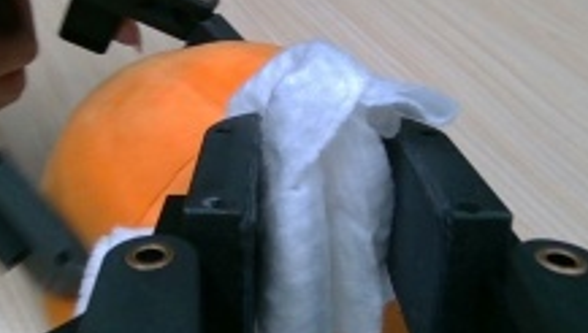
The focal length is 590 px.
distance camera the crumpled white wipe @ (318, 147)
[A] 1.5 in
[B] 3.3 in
[B]

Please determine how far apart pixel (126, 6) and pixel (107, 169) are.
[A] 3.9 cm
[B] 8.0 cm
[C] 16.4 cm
[B]

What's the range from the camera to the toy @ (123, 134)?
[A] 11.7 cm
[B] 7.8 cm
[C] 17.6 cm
[A]

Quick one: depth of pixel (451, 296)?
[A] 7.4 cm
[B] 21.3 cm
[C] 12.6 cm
[A]

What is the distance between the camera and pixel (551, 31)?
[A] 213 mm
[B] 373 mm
[B]

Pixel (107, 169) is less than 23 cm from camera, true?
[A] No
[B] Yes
[B]

